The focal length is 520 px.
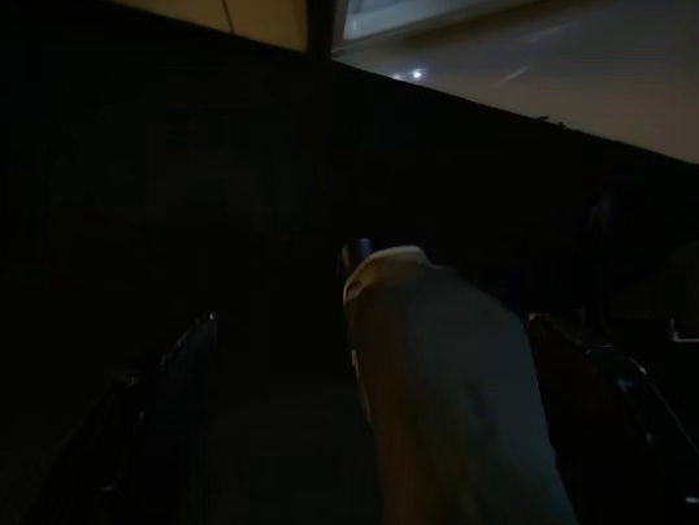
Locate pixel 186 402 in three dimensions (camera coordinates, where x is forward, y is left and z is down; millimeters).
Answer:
(90, 28, 24)

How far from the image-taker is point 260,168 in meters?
0.565

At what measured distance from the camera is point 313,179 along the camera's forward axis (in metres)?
0.573

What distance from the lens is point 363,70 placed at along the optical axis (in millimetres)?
559

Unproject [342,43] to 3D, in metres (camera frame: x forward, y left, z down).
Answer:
(0.555, 0.007, -0.232)

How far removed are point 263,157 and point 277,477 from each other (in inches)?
14.44

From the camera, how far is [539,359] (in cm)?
10.5

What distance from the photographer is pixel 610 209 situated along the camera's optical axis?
1.975ft

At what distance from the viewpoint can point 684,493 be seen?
0.214 ft

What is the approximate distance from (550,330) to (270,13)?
0.518 m

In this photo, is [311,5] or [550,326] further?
[311,5]

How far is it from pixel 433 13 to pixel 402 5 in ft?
0.119

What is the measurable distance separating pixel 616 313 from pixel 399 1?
16.44 inches

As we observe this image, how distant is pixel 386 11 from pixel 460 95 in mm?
129

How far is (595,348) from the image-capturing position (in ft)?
0.287

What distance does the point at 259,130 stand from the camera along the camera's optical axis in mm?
557

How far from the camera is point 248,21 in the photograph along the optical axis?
0.530 metres

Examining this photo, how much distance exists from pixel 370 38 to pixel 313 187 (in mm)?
171

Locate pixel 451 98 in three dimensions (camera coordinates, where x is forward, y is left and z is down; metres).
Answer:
(0.574, -0.112, -0.179)
